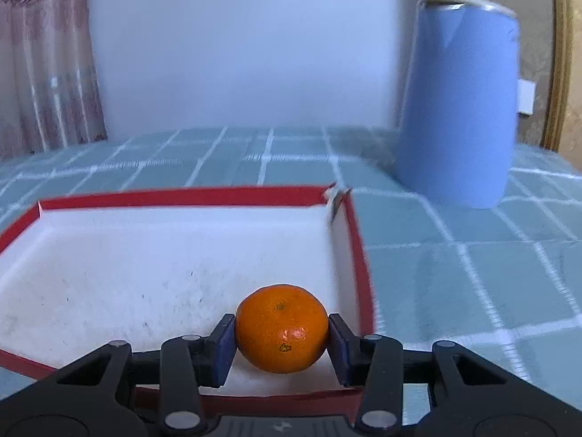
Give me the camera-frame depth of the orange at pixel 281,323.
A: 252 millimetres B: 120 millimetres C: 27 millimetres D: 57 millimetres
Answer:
B
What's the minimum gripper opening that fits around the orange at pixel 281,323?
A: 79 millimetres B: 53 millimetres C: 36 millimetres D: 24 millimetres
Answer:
C
